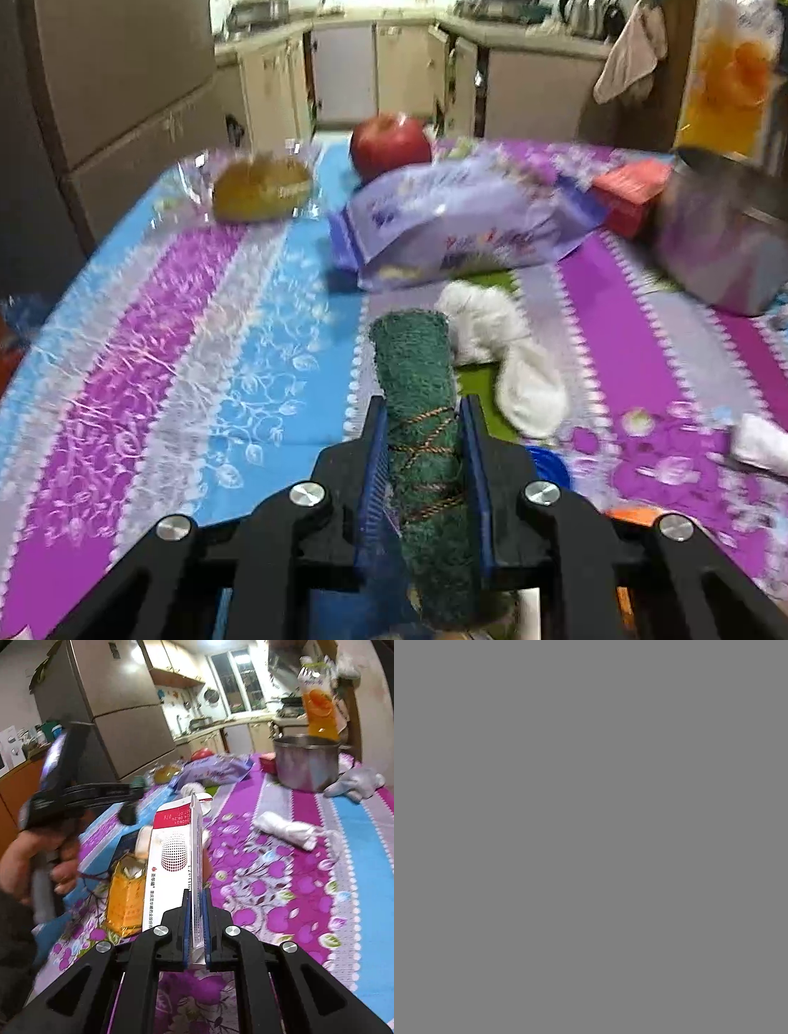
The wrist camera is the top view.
(1) Report the depth value at the point at <59, 207>. Answer in centimetres. Use a full sentence.
Solution: The camera sees the point at <59, 207> at a depth of 50.7 centimeters.
(2) What's the distance from my viewpoint to the purple snack bag near <464, 222> (centimetres)? Use a full sentence.
Solution: The range from the camera to the purple snack bag near <464, 222> is 26.7 centimeters.
(3) How far from the camera would you say the point at <325, 93> is (centimetres)? Use a full sentence.
Solution: The depth of the point at <325, 93> is 250.0 centimeters.
